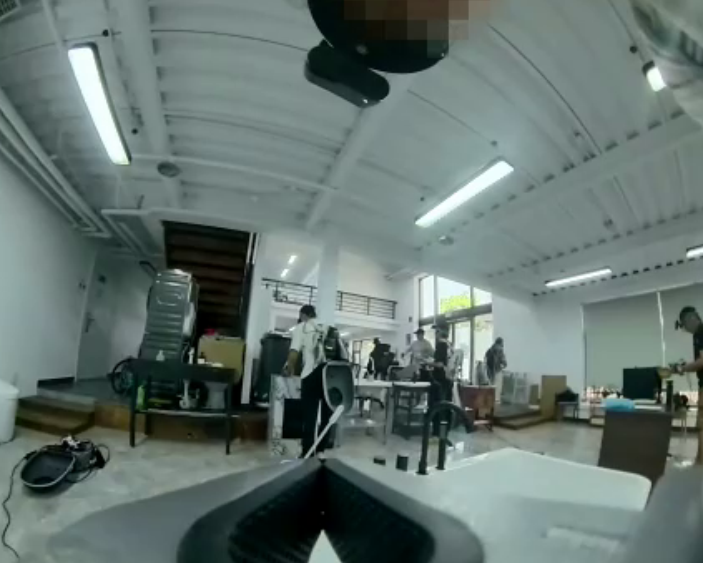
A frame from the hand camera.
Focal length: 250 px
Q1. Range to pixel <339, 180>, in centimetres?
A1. about 236.9 centimetres

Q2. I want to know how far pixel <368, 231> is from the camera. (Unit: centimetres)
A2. about 358.3 centimetres

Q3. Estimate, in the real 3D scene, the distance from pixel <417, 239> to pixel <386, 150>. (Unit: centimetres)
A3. about 175.0 centimetres

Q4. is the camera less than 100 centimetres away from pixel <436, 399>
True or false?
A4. false

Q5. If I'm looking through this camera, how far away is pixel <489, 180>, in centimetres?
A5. about 201.6 centimetres

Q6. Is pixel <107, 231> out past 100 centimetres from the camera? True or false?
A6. true

